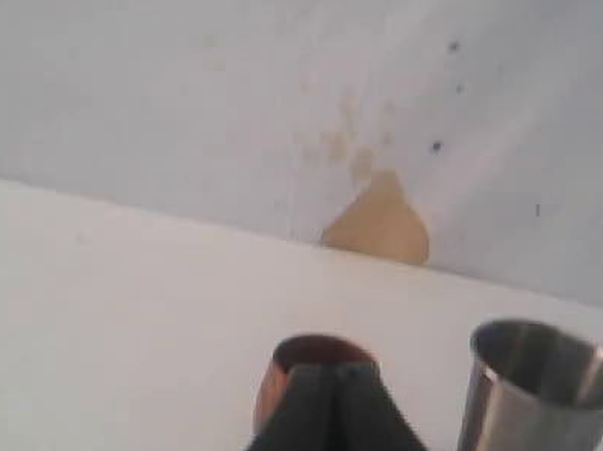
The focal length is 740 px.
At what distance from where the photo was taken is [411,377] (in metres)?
0.59

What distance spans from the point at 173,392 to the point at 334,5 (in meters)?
0.37

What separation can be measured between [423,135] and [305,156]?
12.0 centimetres

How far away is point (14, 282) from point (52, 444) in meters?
0.20

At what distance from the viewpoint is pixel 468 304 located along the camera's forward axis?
72.6 cm

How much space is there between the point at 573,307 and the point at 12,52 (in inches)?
24.27

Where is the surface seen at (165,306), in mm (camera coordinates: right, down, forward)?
(-113, 68, 628)

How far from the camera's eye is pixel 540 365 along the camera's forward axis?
447 millimetres

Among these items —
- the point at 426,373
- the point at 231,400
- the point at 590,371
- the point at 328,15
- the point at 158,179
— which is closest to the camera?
the point at 590,371

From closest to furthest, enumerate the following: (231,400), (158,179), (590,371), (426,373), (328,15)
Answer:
(590,371), (231,400), (426,373), (328,15), (158,179)

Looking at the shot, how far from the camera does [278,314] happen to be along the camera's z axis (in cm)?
64.8

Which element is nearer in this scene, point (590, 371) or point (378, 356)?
point (590, 371)

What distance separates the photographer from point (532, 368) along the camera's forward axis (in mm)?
448

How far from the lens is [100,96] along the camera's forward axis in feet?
2.47

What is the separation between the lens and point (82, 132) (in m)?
0.77

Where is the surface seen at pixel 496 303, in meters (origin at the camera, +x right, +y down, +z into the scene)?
(0.193, 0.077, 0.738)

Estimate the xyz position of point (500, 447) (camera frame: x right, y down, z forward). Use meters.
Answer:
(0.105, 0.117, 0.395)

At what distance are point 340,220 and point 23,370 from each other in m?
0.36

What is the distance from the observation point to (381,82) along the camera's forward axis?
0.70 metres

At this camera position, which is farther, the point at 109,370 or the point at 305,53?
the point at 305,53

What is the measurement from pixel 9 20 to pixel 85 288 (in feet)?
0.95

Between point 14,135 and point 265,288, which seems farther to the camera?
point 14,135

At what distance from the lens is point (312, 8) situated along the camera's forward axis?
2.247 feet
